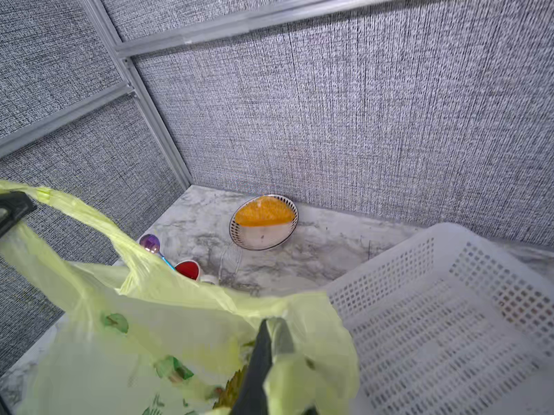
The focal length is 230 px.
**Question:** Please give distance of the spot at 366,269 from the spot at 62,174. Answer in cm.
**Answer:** 81.2 cm.

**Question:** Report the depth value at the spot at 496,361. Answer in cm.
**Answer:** 38.7 cm.

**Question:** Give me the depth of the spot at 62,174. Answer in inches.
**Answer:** 25.0 in.

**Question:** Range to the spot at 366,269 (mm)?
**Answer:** 433 mm.

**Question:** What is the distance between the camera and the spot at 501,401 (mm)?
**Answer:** 357 mm.

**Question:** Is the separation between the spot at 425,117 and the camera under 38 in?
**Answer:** Yes.

